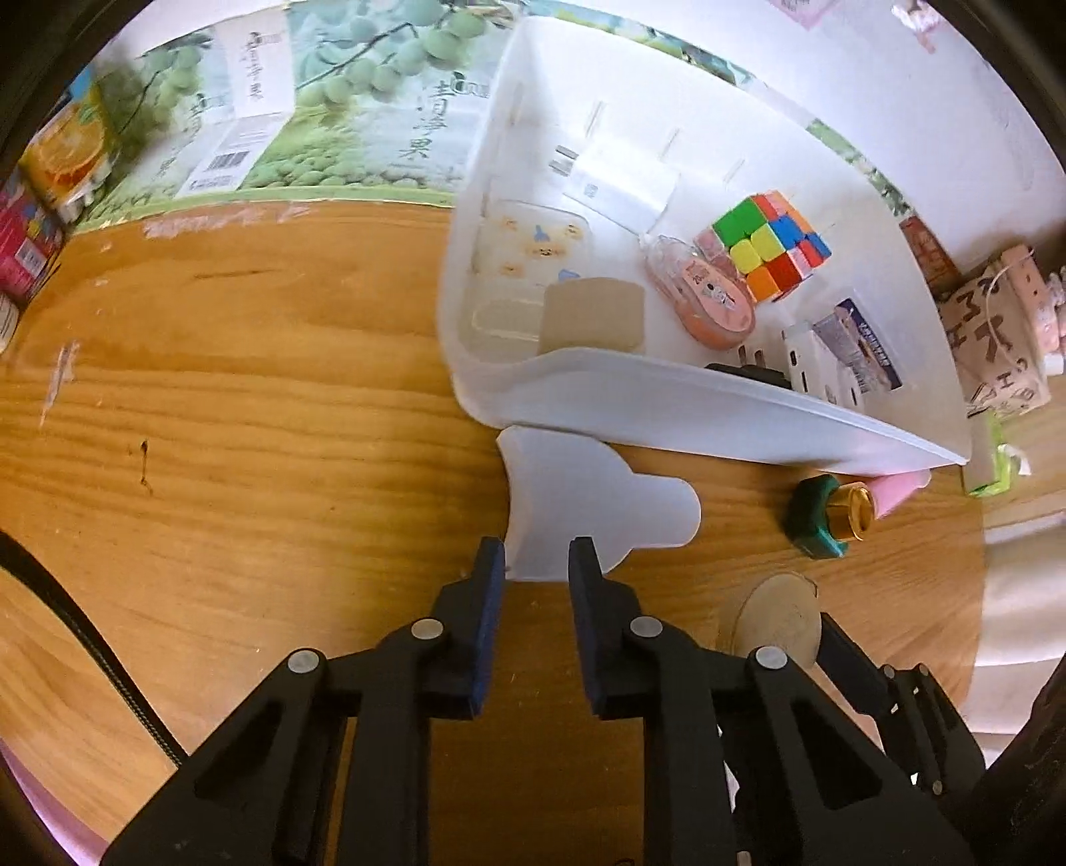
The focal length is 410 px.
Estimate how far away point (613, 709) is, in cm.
6.5
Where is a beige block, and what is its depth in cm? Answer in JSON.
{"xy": [593, 317], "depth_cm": 12.3}
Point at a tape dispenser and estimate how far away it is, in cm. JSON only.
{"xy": [707, 300], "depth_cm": 19.1}
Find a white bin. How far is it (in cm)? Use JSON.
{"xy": [667, 407], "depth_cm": 11.5}
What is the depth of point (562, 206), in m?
0.204
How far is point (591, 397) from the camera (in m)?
0.112
